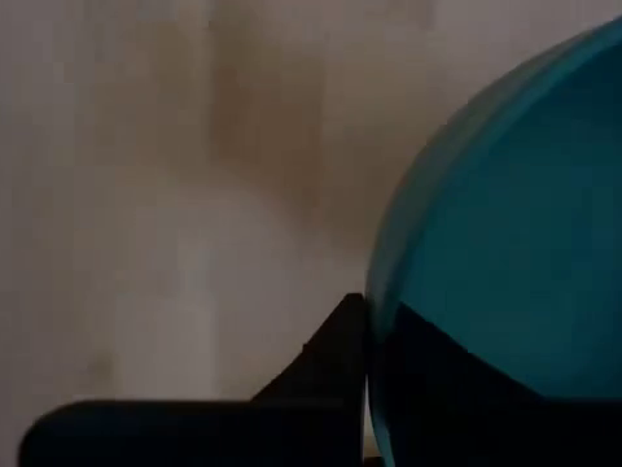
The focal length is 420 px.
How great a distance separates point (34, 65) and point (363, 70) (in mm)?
117

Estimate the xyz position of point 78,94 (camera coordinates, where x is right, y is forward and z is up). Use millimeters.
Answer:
(-81, 149, 49)

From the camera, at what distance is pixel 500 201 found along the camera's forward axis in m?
0.116

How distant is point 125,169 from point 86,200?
0.019 m

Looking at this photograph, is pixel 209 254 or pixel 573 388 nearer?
pixel 573 388

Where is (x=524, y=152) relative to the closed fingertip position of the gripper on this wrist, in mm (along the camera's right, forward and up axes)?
(43, 1, 42)

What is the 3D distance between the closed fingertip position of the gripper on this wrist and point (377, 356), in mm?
26

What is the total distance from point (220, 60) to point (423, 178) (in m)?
0.104

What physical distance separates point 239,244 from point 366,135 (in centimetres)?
7.0

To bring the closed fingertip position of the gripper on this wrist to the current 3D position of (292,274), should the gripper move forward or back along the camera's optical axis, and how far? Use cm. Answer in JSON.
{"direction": "forward", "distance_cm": 7.7}

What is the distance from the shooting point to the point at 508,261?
124mm

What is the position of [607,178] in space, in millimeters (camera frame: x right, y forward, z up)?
(86, 118, 16)

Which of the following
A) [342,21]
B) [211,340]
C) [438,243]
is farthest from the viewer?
[211,340]

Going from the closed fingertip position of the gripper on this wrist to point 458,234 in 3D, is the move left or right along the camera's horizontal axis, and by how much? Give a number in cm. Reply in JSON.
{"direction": "right", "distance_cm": 2.7}

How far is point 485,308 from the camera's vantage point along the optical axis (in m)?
0.126

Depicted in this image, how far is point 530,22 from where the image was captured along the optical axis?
17.6cm

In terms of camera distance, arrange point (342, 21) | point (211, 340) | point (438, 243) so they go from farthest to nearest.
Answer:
point (211, 340) > point (342, 21) > point (438, 243)

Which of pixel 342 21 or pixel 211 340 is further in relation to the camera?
pixel 211 340

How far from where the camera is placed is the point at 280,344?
19.4cm

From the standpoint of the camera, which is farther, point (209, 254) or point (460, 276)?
point (209, 254)

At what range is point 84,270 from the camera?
0.546 feet

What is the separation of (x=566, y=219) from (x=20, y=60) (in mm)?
183

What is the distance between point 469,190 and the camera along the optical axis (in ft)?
0.365

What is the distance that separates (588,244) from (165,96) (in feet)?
0.498

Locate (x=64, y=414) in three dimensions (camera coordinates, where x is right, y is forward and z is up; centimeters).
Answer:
(-2.1, 3.6, -1.5)

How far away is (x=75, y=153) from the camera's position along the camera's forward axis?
0.154 m

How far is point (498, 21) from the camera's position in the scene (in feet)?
0.566
